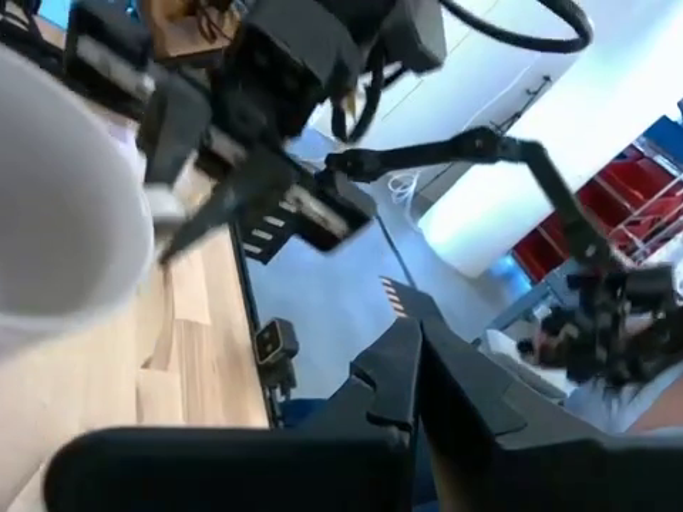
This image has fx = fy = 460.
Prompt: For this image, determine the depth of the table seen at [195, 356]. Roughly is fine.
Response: 50 centimetres.

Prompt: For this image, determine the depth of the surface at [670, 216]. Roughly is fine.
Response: 284 centimetres.

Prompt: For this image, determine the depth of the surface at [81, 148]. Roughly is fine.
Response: 19 centimetres.

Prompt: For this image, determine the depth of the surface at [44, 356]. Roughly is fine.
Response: 39 centimetres.

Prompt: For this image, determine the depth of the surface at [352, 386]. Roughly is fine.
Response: 7 centimetres.

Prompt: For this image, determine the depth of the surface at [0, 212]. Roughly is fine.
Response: 20 centimetres.

